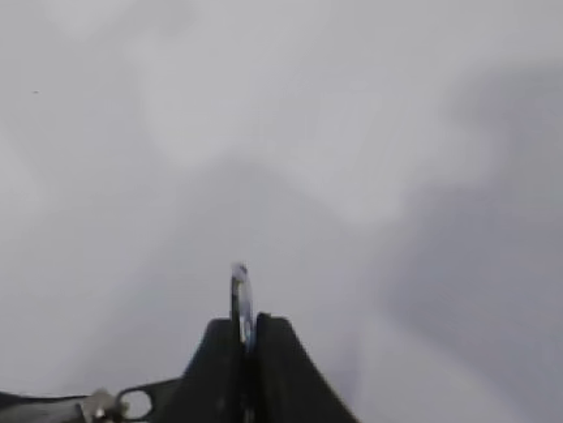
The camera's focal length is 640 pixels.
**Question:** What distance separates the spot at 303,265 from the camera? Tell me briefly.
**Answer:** Maybe 33.3 centimetres.

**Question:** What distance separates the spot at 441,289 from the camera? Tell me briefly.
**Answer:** Maybe 30.5 centimetres.

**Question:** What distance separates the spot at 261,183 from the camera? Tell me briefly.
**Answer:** Maybe 37.4 centimetres.

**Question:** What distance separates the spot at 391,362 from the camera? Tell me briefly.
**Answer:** Maybe 28.9 centimetres.

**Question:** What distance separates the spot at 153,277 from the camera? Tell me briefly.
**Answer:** Maybe 34.5 centimetres.

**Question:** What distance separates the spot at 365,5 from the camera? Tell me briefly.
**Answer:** Maybe 44.5 centimetres.

